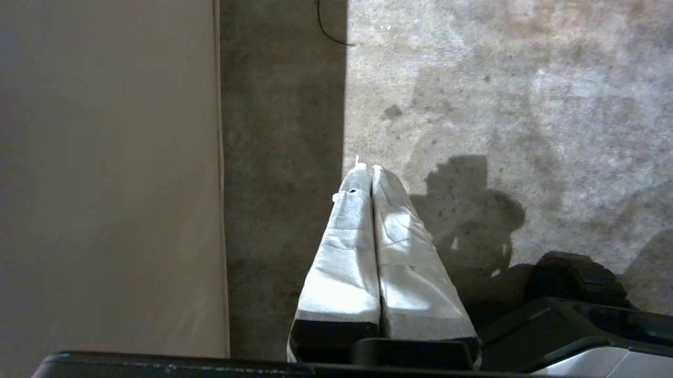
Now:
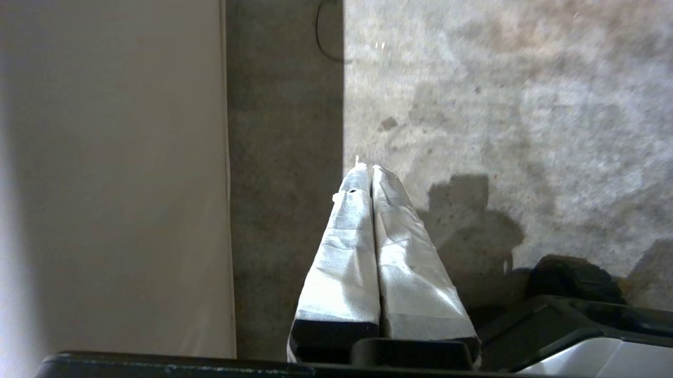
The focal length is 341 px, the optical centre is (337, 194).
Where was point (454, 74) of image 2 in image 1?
[463, 61]
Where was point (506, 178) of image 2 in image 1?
[511, 172]
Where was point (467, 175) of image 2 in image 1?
[472, 167]
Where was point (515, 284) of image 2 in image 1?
[515, 280]
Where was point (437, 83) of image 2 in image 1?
[445, 70]
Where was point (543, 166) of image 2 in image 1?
[552, 160]
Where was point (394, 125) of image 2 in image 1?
[398, 113]
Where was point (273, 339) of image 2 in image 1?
[268, 328]
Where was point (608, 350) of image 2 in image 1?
[614, 359]
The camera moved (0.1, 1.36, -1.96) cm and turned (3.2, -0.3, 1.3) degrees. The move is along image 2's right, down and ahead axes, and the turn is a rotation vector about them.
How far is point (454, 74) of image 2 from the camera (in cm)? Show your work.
Same point in image 1: (463, 61)
Lens distortion: small
Without the rotation = (463, 61) rotated by (-3.2, 0.3, -1.3) degrees = (460, 79)
Disparity in x = 460 - 454 = 6 px, too small to triangulate
Estimated depth: about 50.0 cm
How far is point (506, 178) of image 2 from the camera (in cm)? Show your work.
Same point in image 1: (511, 172)
Lens distortion: small
Without the rotation = (511, 172) rotated by (-3.2, 0.3, -1.3) degrees = (513, 187)
Disparity in y = 187 - 178 = 9 px, too small to triangulate
Estimated depth: about 52.3 cm
